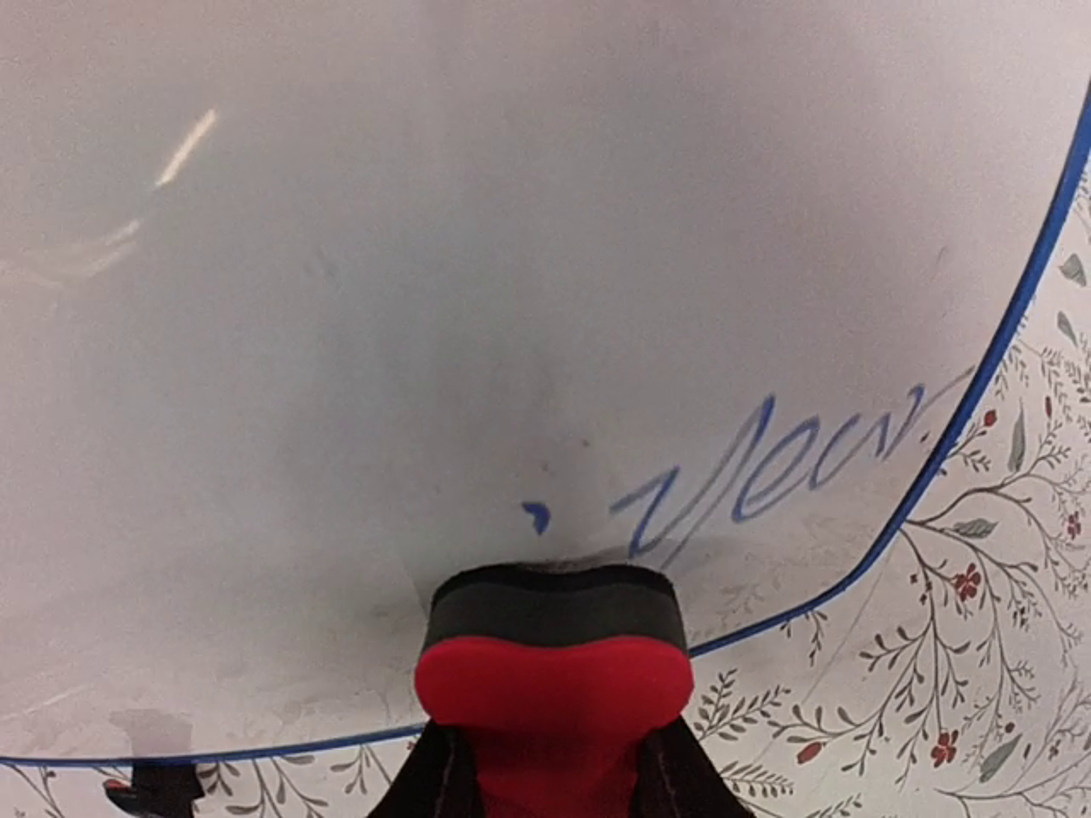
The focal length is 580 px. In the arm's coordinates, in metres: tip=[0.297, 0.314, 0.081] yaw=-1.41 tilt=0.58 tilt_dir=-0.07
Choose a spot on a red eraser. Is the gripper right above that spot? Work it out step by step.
Red eraser: at (554, 673)
Where the gripper would land: (556, 703)
Offset right in the picture ≈ -0.004 m
Offset up in the picture ≈ 0.015 m
Picture right, in the arm's axes = (cos(yaw), sin(yaw)) = (cos(-1.41), sin(-1.41)) = (0.160, -0.987)
Picture up, in the arm's axes = (-sin(yaw), cos(yaw)) = (0.987, 0.160)
Move = offset right · picture right + offset up · picture up = -0.004 · (0.160, -0.987) + 0.015 · (0.987, 0.160) = (0.014, 0.006) m
Target = tip + move = (0.297, 0.314) + (0.014, 0.006) = (0.311, 0.320) m
Length of the move = √(0.014² + 0.006²) = 0.015 m
Lined up (within 0.02 m)? 0.015 < 0.02, so yes
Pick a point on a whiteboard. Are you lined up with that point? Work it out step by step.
Whiteboard: at (478, 237)
Where the gripper would land: (556, 703)
Offset right in the picture ≈ -0.013 m
Offset up in the picture ≈ 0.062 m
Picture right, in the arm's axes = (cos(yaw), sin(yaw)) = (cos(-1.41), sin(-1.41)) = (0.160, -0.987)
Picture up, in the arm's axes = (-sin(yaw), cos(yaw)) = (0.987, 0.160)
Move = offset right · picture right + offset up · picture up = -0.013 · (0.160, -0.987) + 0.062 · (0.987, 0.160) = (0.059, 0.023) m
Target = tip + move = (0.297, 0.314) + (0.059, 0.023) = (0.356, 0.337) m
Length of the move = √(0.059² + 0.023²) = 0.063 m
Lined up (within 0.02 m)? 0.063 ≥ 0.02, so no
